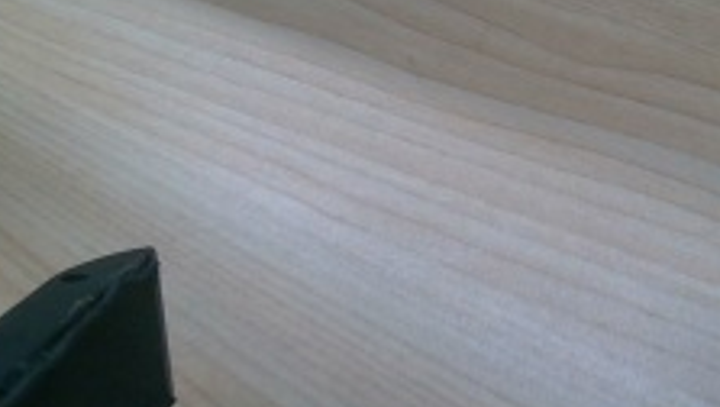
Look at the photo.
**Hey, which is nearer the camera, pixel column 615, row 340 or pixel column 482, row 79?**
Pixel column 615, row 340

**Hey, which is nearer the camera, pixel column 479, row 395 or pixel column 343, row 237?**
Pixel column 479, row 395

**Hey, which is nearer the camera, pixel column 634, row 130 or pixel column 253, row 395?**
Pixel column 253, row 395

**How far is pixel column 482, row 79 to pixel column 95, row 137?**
About 9.0 centimetres

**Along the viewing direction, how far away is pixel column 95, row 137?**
About 16.5 centimetres

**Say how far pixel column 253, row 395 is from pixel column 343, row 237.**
About 3.6 centimetres

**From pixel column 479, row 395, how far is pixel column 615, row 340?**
About 2.8 centimetres

